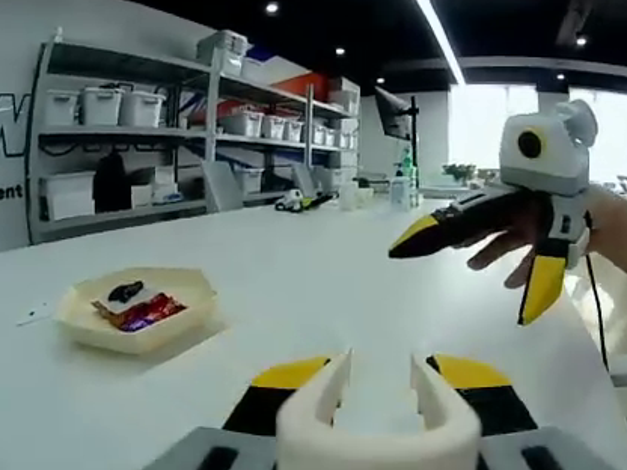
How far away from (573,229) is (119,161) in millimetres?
2627

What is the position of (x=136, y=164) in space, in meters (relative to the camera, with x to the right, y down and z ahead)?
(-1.601, -0.575, 2.464)

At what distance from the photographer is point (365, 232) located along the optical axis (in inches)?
31.76

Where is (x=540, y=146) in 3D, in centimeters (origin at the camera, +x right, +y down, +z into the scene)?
(17.0, -6.7, 19.0)

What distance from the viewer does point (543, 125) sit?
185 millimetres

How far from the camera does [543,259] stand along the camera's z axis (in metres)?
0.164

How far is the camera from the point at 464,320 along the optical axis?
0.302 metres

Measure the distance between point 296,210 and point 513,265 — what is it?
89.2cm

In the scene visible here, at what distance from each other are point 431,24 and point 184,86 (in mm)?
2596

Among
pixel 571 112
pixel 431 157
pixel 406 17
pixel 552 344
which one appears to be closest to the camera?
pixel 571 112

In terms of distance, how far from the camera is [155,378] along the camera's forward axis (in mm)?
220

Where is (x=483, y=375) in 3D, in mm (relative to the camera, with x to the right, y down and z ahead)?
(52, 47, 84)

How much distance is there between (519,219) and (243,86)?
3.035m

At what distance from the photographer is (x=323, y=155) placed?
4407mm

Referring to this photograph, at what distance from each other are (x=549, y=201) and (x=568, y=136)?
2.22 inches

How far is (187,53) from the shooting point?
264.9 cm

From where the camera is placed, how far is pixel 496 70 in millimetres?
4186

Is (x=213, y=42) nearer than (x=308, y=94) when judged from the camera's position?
Yes

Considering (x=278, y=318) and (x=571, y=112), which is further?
(x=278, y=318)

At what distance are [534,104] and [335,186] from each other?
3813 mm

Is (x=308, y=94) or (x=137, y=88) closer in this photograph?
(x=137, y=88)

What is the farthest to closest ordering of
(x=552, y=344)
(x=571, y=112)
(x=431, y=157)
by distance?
(x=431, y=157), (x=552, y=344), (x=571, y=112)

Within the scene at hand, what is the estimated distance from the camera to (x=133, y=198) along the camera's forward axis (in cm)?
214.1
